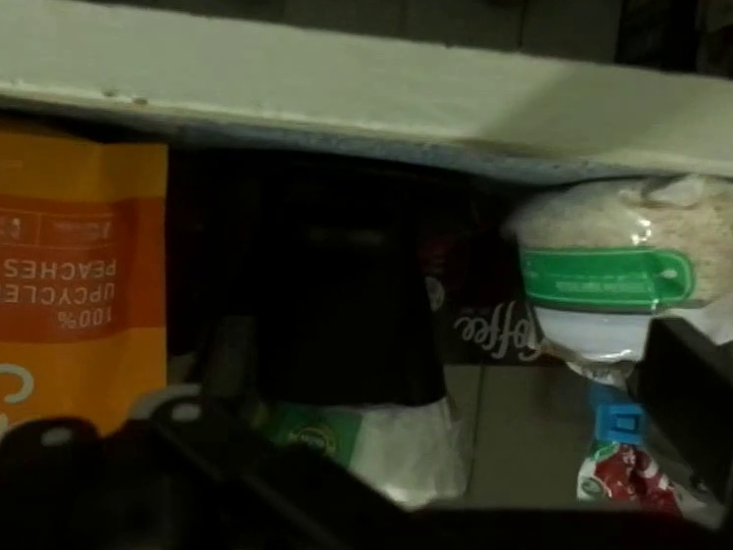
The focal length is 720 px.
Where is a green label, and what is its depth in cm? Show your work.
Position in the image: (626, 277)
Endpoints: (607, 248), (607, 307)
Size in the image = 307 − 248 = 59 px
True size ≈ 1.9 cm
Distance from the camera = focal length × true size / size in the image = 720 × 1.9 / 59 = 23.2 cm
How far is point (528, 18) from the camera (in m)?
0.48
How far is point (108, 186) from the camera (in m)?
0.21
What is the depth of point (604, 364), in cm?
23.7
